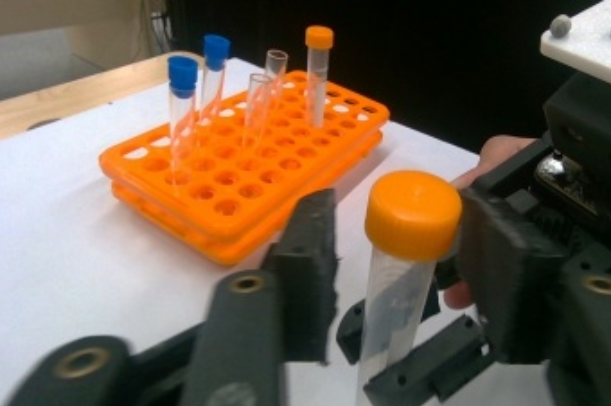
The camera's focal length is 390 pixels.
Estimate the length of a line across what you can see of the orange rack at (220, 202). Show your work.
Physical size ≈ 23.7 cm
Opposite edges: (145, 216), (387, 113)
Apparent size = √((387 − 145)² + (216 − 113)²) = 263 px
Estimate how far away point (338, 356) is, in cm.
24.4
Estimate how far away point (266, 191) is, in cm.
27.4
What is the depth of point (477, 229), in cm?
9.1
